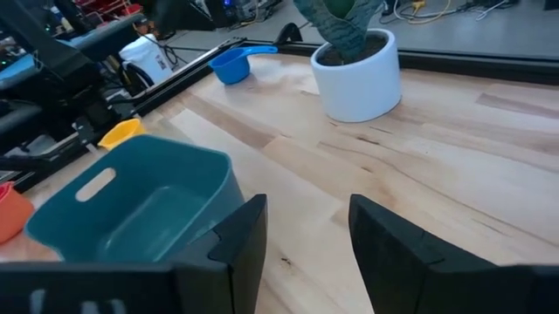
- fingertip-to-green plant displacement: Right: 0.045 m, up: 0.090 m, forward: 0.226 m.
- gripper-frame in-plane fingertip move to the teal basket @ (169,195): Left: 0.154 m, down: 0.113 m.
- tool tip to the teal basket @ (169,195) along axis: 0.221 m.
